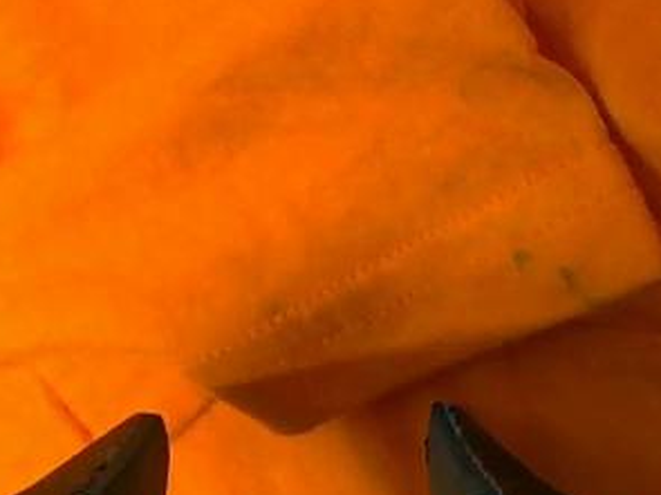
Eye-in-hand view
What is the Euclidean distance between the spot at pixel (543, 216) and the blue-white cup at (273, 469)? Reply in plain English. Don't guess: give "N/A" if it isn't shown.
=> N/A
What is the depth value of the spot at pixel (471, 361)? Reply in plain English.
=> I'd say 146 mm.
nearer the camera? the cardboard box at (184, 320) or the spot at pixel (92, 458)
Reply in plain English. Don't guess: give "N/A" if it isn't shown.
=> N/A
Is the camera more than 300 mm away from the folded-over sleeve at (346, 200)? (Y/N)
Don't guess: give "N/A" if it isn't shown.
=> N
